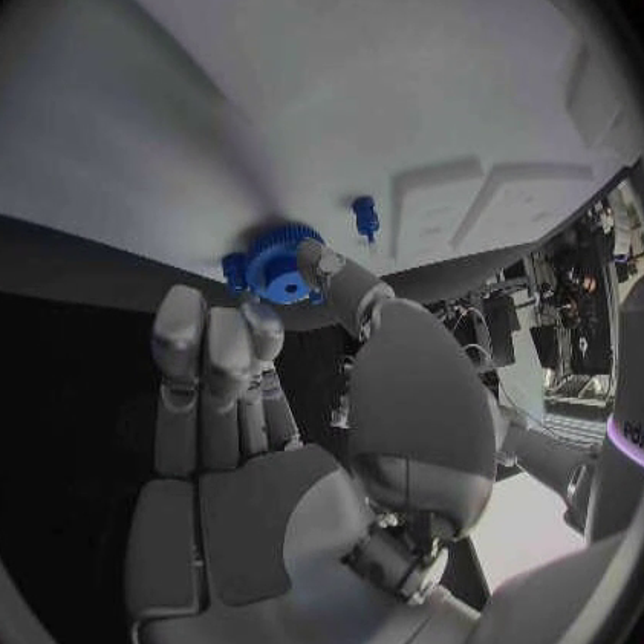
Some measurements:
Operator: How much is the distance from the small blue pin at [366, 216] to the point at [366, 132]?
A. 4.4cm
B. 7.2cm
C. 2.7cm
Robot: A.
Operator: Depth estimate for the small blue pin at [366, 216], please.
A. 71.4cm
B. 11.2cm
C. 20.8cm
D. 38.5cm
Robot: B.
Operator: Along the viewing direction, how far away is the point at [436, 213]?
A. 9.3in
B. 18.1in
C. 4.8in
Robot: C.
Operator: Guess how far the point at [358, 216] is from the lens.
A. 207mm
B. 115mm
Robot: B.
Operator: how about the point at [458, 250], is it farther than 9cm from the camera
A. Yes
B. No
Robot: A.
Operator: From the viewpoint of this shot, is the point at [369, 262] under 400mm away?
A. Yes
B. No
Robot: A.
